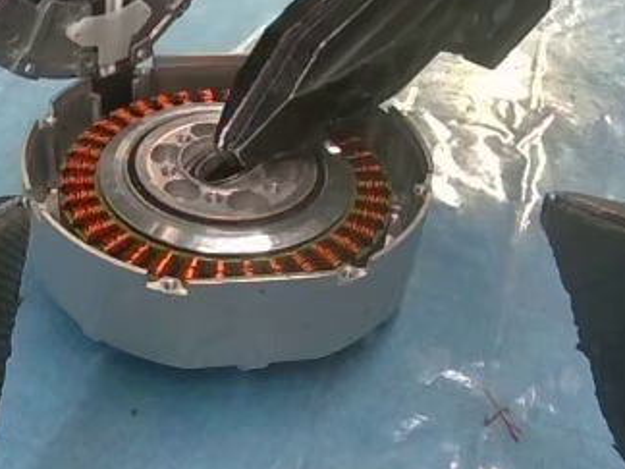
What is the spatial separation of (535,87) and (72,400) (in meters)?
0.216

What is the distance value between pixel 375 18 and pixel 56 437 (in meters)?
0.111

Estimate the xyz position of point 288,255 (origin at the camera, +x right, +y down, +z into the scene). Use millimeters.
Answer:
(-5, 4, 161)

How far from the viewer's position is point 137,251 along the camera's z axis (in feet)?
0.514

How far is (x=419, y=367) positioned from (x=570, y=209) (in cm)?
9.4

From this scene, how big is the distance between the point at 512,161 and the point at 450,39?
0.332 ft

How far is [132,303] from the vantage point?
152 mm

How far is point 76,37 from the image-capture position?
0.173 metres

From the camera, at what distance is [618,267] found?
9.1cm

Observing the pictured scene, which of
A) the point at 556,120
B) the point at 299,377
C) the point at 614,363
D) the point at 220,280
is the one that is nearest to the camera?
the point at 614,363

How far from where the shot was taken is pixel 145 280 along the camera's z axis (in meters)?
0.148

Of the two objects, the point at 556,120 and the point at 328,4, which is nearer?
the point at 328,4

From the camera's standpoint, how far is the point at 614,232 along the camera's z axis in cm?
9.2

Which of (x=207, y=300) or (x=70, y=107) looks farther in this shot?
(x=70, y=107)

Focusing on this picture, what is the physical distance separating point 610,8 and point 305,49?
0.896 ft

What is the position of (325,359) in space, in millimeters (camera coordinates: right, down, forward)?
(3, 30, 187)

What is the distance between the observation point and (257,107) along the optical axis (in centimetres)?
15.9

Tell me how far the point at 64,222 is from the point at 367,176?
7.2 centimetres

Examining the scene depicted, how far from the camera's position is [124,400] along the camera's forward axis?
0.557 ft

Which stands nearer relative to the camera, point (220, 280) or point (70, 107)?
point (220, 280)

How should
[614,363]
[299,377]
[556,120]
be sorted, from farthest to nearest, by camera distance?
[556,120] > [299,377] > [614,363]

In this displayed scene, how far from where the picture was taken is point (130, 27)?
0.179m

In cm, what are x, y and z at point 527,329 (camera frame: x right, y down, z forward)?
(5.4, 2.3, 20.3)
